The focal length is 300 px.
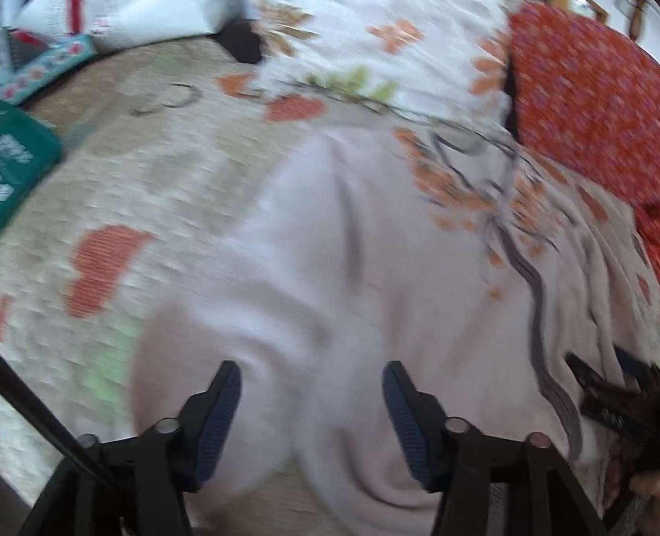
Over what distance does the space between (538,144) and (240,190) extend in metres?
0.596

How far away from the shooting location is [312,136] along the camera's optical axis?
33.7 cm

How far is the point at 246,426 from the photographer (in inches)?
5.84

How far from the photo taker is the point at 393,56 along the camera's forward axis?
34.5cm

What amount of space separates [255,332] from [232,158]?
0.196 m

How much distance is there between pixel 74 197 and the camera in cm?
22.2

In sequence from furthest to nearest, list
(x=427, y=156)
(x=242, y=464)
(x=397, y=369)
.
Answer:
1. (x=427, y=156)
2. (x=242, y=464)
3. (x=397, y=369)

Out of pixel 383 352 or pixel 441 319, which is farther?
pixel 441 319

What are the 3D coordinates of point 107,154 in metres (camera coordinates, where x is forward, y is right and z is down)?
(0.266, -0.263, -0.144)

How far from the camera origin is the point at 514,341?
0.204 meters

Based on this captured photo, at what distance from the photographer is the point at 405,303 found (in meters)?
0.221

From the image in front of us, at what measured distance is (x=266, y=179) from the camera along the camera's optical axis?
284mm

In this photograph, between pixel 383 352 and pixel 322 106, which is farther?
pixel 322 106

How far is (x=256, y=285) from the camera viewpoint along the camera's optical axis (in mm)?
210

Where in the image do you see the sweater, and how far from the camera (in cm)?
[317, 303], 20.9 cm

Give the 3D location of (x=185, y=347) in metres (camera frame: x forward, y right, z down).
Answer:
(0.169, -0.092, 0.050)

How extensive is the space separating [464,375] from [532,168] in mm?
394

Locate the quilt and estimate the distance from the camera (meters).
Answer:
(123, 197), 0.237 meters

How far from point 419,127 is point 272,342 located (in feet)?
1.193
